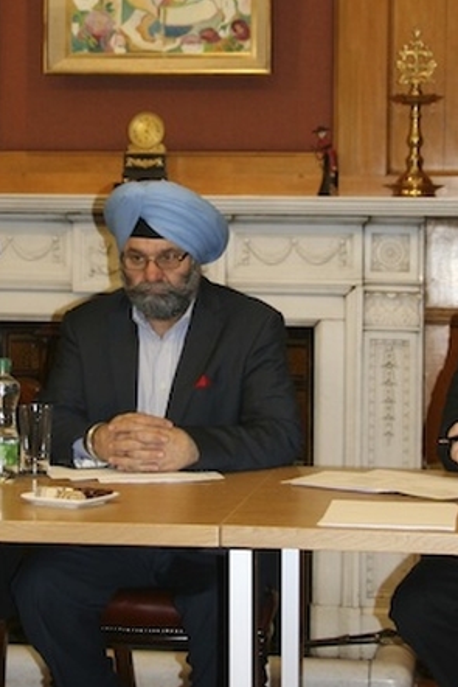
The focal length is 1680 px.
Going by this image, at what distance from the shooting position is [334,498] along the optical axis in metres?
2.95

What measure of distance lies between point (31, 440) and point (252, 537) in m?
0.76

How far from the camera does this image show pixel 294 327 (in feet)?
16.1

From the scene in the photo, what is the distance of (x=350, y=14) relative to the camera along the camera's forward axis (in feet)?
16.6

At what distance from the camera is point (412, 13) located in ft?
16.6

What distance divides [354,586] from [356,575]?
0.03 m

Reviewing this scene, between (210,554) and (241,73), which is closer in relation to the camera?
(210,554)

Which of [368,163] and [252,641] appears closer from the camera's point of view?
[252,641]

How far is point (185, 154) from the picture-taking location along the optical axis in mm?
5174

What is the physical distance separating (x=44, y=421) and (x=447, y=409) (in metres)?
0.97

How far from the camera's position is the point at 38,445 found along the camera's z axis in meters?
3.21

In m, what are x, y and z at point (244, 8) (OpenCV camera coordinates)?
(0.05, -1.02, 5.10)

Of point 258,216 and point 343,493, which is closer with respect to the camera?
point 343,493

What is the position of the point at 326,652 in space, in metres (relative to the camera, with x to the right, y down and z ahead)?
(0.27, 0.84, 4.71)

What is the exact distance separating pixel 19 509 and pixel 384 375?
2.24 meters

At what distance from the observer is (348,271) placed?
4.86m

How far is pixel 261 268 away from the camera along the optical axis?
16.1ft

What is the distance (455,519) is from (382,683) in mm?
2030

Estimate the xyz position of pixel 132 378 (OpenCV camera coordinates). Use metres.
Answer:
(-0.21, 0.08, 3.69)

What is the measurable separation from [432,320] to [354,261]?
0.37m

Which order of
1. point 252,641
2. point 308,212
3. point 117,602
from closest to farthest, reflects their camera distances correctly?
point 252,641
point 117,602
point 308,212

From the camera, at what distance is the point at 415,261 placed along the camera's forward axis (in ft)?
15.9

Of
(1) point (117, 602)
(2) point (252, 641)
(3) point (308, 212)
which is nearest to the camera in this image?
(2) point (252, 641)
